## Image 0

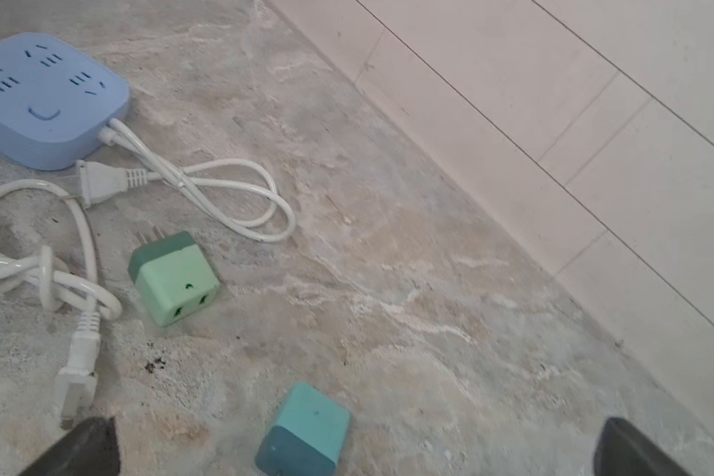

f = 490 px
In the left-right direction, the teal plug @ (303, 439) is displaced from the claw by 2.0 cm to the left.
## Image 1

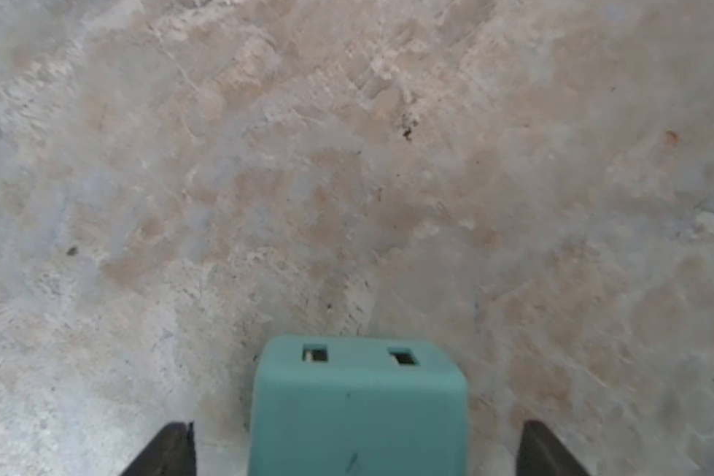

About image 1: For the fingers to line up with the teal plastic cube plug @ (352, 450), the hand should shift 0.3 cm to the right.
